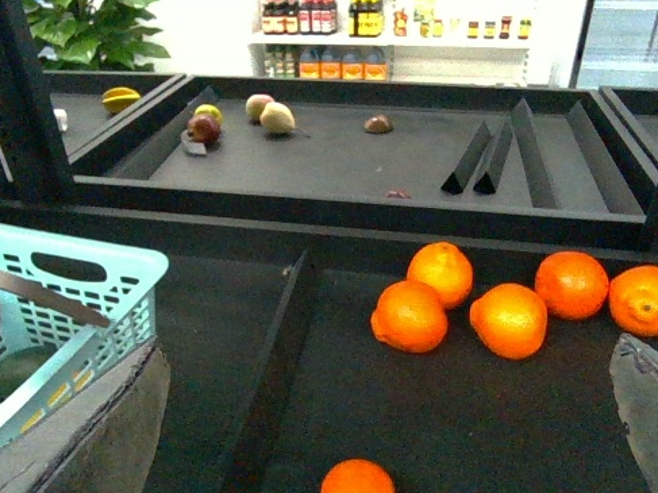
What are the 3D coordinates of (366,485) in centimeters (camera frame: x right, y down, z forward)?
(3.4, 21.6, 49.1)

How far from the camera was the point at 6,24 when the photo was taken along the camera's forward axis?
2.589 ft

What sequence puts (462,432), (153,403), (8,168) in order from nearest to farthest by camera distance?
(153,403), (462,432), (8,168)

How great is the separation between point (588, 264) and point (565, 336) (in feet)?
0.334

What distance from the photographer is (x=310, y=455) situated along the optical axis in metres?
0.585

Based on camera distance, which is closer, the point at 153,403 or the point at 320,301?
the point at 153,403

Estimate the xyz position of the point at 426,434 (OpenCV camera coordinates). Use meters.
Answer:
(0.108, 0.207, 0.599)

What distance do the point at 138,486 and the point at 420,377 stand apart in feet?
1.996

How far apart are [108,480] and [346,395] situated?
0.590 m

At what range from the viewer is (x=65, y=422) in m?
0.075

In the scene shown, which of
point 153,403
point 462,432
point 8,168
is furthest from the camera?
point 8,168

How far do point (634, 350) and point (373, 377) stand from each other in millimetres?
595

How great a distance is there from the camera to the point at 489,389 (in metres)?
0.643

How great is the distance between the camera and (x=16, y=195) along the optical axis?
37.66 inches

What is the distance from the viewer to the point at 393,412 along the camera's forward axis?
62.5 cm

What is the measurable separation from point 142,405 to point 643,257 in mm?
809

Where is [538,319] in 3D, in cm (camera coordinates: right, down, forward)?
(25.5, 8.9, 65.3)

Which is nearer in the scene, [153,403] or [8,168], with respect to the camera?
[153,403]

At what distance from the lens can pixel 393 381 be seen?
664 millimetres

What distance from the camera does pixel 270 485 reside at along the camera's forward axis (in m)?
0.557

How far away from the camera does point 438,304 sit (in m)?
0.698

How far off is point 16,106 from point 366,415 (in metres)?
0.722
